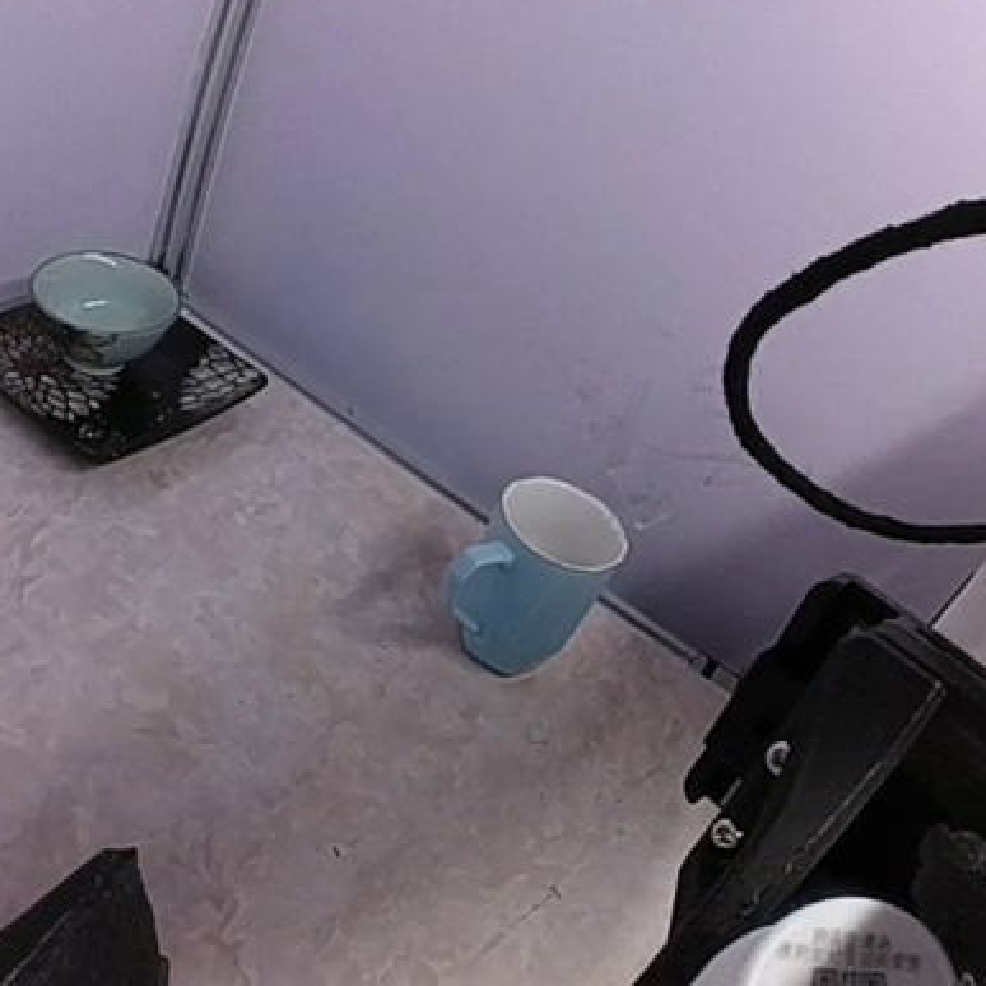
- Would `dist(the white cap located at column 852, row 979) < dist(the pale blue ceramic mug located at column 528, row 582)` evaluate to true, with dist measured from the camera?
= yes
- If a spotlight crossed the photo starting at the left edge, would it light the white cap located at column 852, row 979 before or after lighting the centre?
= after
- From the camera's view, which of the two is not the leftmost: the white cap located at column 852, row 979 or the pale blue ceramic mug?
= the white cap
